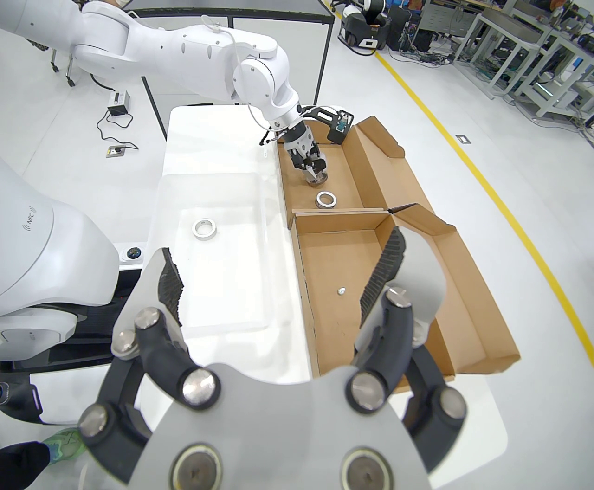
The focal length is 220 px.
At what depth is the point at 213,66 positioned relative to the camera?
1.205 feet

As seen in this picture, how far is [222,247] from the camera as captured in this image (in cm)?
47.3

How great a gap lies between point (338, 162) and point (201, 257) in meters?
0.46

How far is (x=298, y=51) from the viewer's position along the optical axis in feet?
2.81

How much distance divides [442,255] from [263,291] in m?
0.47

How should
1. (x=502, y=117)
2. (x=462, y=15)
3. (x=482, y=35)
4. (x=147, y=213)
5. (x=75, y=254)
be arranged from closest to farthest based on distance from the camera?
(x=75, y=254) < (x=147, y=213) < (x=502, y=117) < (x=462, y=15) < (x=482, y=35)

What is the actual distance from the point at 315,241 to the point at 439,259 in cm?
33.1

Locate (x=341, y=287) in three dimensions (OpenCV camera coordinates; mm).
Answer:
(109, 103, 450)

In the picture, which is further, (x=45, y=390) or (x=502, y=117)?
(x=502, y=117)

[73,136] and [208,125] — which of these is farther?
[73,136]

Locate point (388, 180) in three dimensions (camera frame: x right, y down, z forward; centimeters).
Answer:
(27.7, -15.4, 60.6)

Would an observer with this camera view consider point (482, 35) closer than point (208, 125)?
No

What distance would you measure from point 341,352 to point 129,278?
0.70 m

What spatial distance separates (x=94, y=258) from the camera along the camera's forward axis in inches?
16.14

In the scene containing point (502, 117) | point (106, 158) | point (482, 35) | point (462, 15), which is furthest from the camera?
point (482, 35)

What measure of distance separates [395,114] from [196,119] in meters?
2.18

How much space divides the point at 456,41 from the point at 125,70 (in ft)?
17.98

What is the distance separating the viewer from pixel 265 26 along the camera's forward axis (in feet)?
2.55

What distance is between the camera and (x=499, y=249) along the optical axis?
4.680 ft

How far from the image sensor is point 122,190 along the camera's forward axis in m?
1.42

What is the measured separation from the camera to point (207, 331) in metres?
0.39

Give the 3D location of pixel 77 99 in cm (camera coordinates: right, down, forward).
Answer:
(-189.5, -124.8, 190.9)

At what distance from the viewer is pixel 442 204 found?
1594mm
